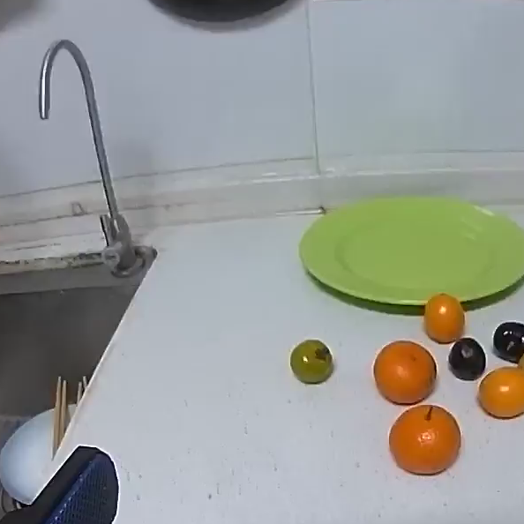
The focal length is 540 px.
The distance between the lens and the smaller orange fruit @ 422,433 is twenty-eight centimetres.
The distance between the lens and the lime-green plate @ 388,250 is fifty-one centimetres.
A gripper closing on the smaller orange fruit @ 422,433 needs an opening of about four centimetres.
